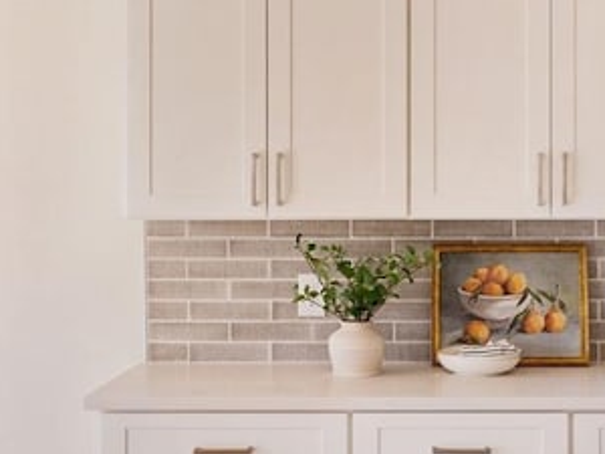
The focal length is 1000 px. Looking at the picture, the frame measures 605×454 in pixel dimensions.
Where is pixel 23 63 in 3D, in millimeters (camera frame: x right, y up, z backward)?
(-798, 472, -2988)

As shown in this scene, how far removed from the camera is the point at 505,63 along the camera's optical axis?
2.53 metres

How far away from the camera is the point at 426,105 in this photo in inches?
100

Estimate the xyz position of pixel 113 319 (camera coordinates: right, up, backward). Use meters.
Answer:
(-0.54, -0.27, -3.01)

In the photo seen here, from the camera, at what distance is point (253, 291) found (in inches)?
116

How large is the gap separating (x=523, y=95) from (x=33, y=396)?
165 cm

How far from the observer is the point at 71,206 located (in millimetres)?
2995

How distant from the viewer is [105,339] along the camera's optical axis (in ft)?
9.88

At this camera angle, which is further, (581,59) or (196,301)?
(196,301)

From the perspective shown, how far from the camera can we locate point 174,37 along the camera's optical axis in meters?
2.61

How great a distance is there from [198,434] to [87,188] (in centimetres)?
89

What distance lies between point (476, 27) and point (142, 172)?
3.07ft

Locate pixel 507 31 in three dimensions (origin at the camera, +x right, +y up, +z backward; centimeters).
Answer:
(52, 50, -252)

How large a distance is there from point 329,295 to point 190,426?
19.5 inches

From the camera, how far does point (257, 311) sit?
9.66 feet

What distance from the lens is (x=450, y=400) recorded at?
2.37m

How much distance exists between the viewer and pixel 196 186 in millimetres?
2622

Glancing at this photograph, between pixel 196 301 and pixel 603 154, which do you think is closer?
pixel 603 154

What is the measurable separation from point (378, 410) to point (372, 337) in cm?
28

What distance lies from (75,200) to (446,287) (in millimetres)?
1100
